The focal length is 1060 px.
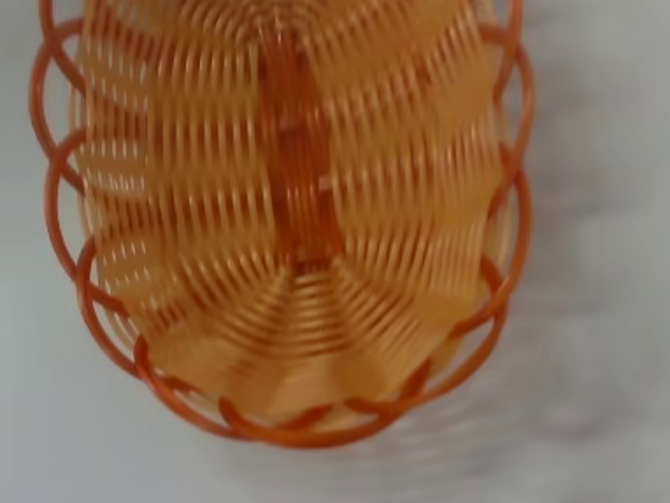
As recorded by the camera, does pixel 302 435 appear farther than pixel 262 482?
No

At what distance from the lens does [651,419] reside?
27.2 centimetres

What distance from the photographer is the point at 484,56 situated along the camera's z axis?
262 mm

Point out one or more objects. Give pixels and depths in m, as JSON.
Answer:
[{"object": "basket", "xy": [286, 130], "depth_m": 0.294}]

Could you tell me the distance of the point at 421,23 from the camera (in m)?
0.284

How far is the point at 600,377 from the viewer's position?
0.276 metres

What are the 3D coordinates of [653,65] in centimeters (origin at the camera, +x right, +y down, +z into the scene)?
(8.8, -5.1, 30.2)

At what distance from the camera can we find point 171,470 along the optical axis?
277 mm

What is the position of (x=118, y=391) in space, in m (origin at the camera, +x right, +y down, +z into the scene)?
(-0.059, 0.038, 0.285)

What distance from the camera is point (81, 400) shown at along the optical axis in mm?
285

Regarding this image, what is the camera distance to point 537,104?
301 millimetres

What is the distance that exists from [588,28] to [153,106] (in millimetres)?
125

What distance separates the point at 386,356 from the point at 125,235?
73mm

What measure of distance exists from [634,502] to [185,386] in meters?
0.113

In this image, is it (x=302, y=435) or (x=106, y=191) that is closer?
(x=302, y=435)

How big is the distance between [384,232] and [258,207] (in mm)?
36

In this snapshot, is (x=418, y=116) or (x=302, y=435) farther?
(x=418, y=116)

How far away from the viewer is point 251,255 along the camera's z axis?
0.280m
